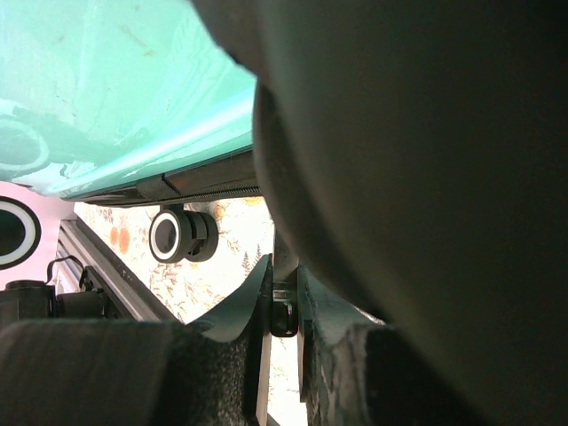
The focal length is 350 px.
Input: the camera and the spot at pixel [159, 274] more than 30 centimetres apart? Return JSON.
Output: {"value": true}
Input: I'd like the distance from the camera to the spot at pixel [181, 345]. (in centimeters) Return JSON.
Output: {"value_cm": 3}
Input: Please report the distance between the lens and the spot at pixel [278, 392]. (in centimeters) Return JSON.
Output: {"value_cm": 30}
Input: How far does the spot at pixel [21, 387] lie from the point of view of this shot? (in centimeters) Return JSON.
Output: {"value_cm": 3}
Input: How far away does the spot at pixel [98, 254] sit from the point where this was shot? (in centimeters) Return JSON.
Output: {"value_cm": 60}
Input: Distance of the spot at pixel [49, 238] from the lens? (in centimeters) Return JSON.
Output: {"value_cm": 74}
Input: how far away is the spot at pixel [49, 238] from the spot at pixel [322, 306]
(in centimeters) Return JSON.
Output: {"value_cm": 83}
